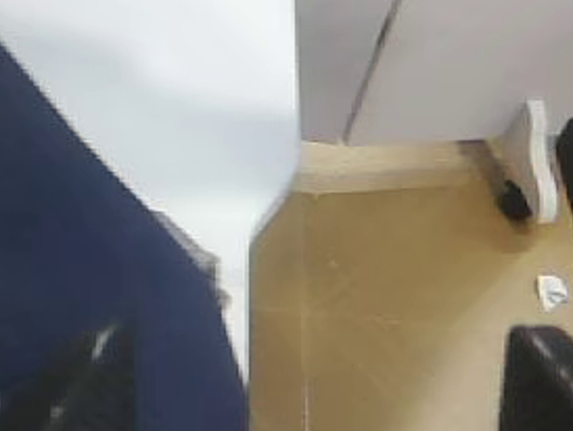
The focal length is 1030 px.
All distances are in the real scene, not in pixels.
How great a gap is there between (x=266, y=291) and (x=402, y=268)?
21.0 cm

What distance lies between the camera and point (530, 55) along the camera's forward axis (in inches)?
56.15

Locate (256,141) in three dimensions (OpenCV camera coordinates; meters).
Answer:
(-0.014, -0.035, 0.488)

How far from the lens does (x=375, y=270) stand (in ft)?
4.786

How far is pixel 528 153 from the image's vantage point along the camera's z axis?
1548mm

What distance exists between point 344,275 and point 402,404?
7.81 inches

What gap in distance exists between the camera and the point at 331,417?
1305mm

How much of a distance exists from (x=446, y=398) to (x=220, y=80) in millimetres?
941

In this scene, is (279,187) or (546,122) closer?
(279,187)

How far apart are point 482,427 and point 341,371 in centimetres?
19.4

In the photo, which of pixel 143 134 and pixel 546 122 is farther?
pixel 546 122

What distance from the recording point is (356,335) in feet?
4.543

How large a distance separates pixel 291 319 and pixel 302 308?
0.024m

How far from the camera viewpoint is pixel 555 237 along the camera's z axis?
1.587m

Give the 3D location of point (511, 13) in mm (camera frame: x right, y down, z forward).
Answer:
(296, -265, 1335)

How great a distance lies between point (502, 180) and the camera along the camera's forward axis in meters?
1.615

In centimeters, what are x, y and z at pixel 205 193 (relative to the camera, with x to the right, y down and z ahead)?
(-3.6, -1.0, 46.3)

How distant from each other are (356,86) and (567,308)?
1.475ft

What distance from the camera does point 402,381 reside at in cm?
136.2

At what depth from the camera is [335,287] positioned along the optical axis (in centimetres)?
142.1

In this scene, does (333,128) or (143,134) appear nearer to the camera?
(143,134)
